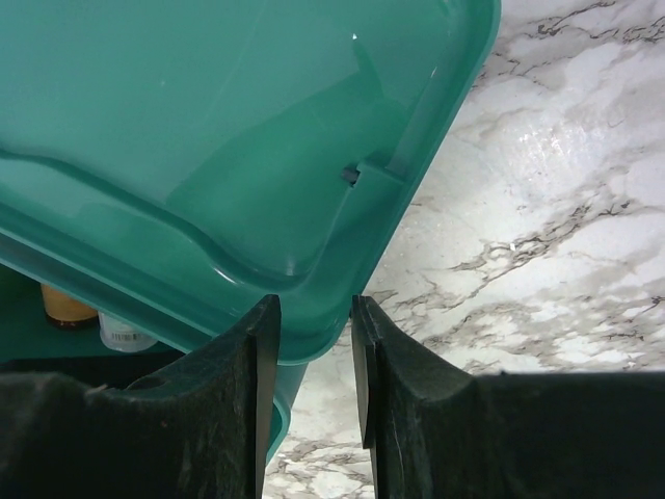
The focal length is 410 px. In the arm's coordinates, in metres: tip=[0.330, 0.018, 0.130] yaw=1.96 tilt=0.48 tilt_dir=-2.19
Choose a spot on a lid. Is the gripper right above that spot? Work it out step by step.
Lid: pixel (209, 156)
Going straight down, the gripper lands at: (327, 278)
Offset right in the picture ≈ -0.054 m
Offset up in the picture ≈ 0.043 m
Picture right, in the arm's axes = (cos(yaw), sin(yaw)) = (cos(1.96), sin(1.96)) = (-0.379, 0.925)
Picture up, in the arm's axes = (-sin(yaw), cos(yaw)) = (-0.925, -0.379)
Move = offset right × picture right + offset up × picture up = -0.054 × (-0.379, 0.925) + 0.043 × (-0.925, -0.379) = (-0.019, -0.066) m
Target = tip + move = (0.330, 0.018) + (-0.019, -0.066) = (0.311, -0.048) m
Length of the move = √((-0.019)² + (-0.066)²) = 0.069 m
Lined up (within 0.02 m)? 0.069 ≥ 0.02, so no
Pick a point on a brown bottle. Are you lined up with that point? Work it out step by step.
Brown bottle: pixel (68, 314)
Going straight down, the gripper lands at: (327, 278)
Offset right in the picture ≈ -0.214 m
Offset up in the picture ≈ -0.095 m
Picture right, in the arm's axes = (cos(yaw), sin(yaw)) = (cos(1.96), sin(1.96)) = (-0.379, 0.925)
Picture up, in the arm's axes = (-sin(yaw), cos(yaw)) = (-0.925, -0.379)
Move = offset right × picture right + offset up × picture up = -0.214 × (-0.379, 0.925) + (-0.095) × (-0.925, -0.379) = (0.169, -0.162) m
Target = tip + move = (0.330, 0.018) + (0.169, -0.162) = (0.499, -0.144) m
Length of the move = √(0.169² + (-0.162)²) = 0.234 m
Lined up (within 0.02 m)? 0.234 ≥ 0.02, so no
